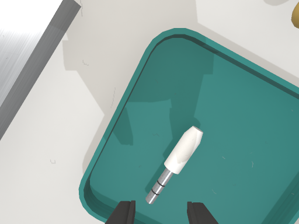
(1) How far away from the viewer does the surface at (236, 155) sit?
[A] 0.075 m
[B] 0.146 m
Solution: B
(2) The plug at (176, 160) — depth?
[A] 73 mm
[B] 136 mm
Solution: B
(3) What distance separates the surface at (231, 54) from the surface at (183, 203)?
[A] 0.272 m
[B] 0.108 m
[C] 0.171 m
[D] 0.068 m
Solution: B
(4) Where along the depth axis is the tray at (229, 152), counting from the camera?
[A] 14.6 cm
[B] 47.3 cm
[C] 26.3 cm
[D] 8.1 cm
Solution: A
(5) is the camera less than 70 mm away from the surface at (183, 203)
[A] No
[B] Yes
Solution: A
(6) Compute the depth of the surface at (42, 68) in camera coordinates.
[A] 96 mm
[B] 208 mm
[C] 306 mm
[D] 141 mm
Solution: D
